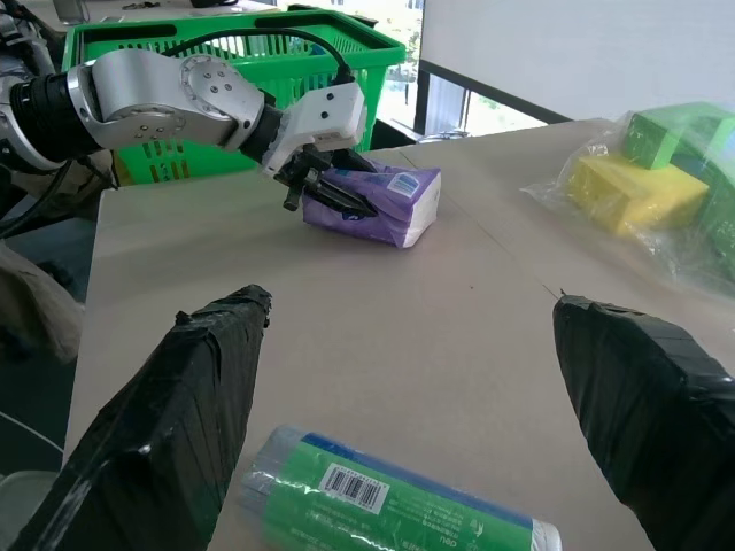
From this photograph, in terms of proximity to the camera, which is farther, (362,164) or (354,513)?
(362,164)

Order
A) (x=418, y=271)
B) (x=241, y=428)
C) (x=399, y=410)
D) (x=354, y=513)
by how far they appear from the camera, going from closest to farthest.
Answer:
(x=241, y=428), (x=354, y=513), (x=399, y=410), (x=418, y=271)

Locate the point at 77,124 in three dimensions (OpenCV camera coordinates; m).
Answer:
(-0.194, -0.103, 0.305)

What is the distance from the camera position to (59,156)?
32.0 cm

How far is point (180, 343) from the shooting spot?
6.9 centimetres

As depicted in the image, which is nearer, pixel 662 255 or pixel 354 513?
pixel 354 513

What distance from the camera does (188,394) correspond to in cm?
6.3

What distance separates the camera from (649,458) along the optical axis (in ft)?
0.226

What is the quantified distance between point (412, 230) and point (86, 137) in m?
0.255

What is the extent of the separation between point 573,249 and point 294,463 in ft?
1.021

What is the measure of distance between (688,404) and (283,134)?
1.080 ft

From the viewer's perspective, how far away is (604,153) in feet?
1.503

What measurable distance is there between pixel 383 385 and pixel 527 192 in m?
0.300

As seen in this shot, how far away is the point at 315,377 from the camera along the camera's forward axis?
0.282 metres

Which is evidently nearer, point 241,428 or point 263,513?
point 241,428

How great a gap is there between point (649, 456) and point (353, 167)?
1.180 ft

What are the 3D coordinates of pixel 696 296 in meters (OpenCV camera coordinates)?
(0.265, 0.018, 0.352)

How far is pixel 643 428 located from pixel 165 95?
0.325 metres

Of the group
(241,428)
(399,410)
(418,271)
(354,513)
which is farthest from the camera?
(418,271)

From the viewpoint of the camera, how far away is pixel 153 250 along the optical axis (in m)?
0.380

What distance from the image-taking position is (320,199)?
380 millimetres

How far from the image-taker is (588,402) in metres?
0.087

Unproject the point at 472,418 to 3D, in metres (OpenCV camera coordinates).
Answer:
(0.065, 0.084, 0.261)
